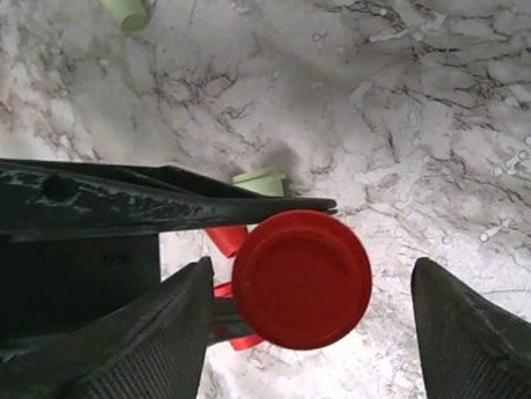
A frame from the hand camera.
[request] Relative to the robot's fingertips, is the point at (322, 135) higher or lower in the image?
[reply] In the image, the point at (322, 135) appears higher than the robot's fingertips.
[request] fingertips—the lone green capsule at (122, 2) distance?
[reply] From the fingertips, the distance to the lone green capsule at (122, 2) comes to 34.8 cm.
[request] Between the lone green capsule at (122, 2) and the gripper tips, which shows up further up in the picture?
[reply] In the picture, the lone green capsule at (122, 2) appears further up.
